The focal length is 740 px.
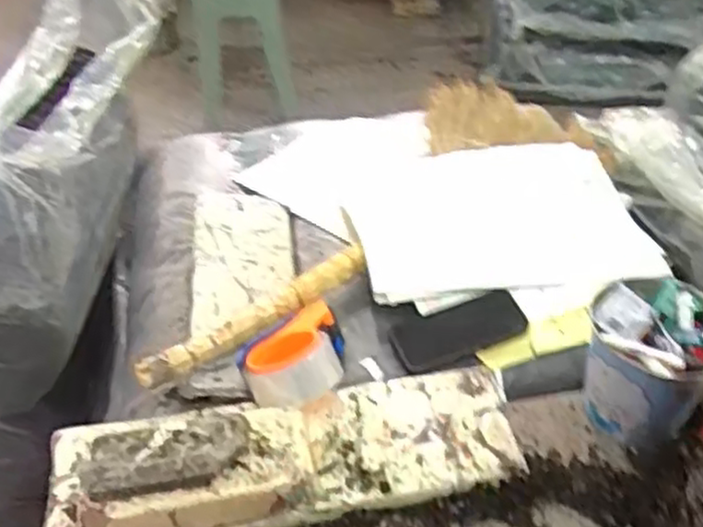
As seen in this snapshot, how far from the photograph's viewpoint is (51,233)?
97.5 centimetres

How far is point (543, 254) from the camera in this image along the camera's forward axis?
3.896 feet

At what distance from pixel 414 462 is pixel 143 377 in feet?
1.013

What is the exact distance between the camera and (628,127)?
1.276 meters

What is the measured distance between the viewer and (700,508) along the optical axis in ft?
1.639

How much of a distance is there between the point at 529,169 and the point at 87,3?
0.860 m

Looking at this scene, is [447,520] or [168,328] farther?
[168,328]

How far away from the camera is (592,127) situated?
1.337 meters

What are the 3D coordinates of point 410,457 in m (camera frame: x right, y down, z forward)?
(0.062, 0.205, 0.762)

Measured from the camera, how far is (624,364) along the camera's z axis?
729mm

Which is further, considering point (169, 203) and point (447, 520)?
point (169, 203)

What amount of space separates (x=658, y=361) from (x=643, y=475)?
136mm

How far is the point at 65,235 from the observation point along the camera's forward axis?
0.981 m

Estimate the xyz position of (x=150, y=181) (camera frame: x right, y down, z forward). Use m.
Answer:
(-0.323, -0.130, 1.293)

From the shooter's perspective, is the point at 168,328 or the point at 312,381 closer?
the point at 312,381

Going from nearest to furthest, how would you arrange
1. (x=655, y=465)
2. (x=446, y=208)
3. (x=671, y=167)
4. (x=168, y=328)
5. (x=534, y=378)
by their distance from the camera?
(x=655, y=465) → (x=534, y=378) → (x=168, y=328) → (x=671, y=167) → (x=446, y=208)

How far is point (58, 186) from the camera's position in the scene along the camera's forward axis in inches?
40.28

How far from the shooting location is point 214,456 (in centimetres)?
69.1

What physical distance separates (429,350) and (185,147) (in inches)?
23.33

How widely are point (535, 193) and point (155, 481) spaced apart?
28.91 inches

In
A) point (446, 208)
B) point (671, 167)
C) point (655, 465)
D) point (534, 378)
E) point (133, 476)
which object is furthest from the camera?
point (446, 208)

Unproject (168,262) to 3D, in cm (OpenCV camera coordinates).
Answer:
(-25.2, 0.1, 108.7)

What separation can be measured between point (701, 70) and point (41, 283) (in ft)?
4.013
